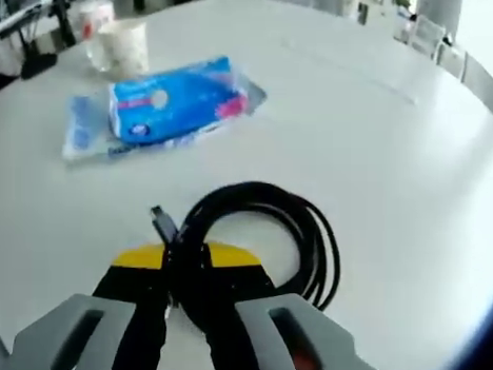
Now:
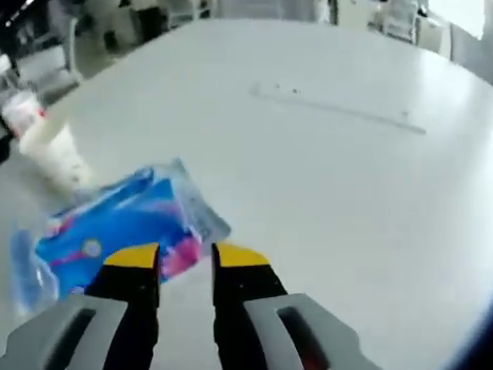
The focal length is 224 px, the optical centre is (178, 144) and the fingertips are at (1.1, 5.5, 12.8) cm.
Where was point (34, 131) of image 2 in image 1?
[110, 25]
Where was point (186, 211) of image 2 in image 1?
[237, 81]
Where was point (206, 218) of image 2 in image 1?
[249, 89]
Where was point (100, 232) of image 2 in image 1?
[169, 87]
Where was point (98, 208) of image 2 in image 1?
[167, 74]
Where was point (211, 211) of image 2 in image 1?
[253, 84]
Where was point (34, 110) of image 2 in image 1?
[109, 13]
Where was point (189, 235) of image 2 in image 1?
[237, 95]
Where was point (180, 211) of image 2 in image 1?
[233, 80]
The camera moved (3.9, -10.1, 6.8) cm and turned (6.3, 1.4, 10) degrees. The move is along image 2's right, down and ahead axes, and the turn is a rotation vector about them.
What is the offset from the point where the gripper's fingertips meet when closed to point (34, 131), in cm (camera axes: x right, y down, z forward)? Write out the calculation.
In image 1: (110, 25)
Lens distortion: too large to triangulate
Estimated depth ≈ 23.0 cm
Right of the camera ≈ -17.4 cm
Down from the camera ≈ -1.6 cm
Offset = (right, down, depth) − fingertips = (-17.4, -1.6, 23.0) − (1.1, 5.5, 12.8) = (-18.5, -7.1, 10.2) cm
Between the fingers? no
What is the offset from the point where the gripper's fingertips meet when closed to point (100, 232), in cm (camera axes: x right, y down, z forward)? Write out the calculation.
In image 1: (169, 87)
Lens distortion: too large to triangulate
Estimated depth ≈ 15.3 cm
Right of the camera ≈ -5.9 cm
Down from the camera ≈ 6.7 cm
Offset = (right, down, depth) − fingertips = (-5.9, 6.7, 15.3) − (1.1, 5.5, 12.8) = (-7.0, 1.2, 2.5) cm
Between the fingers? no
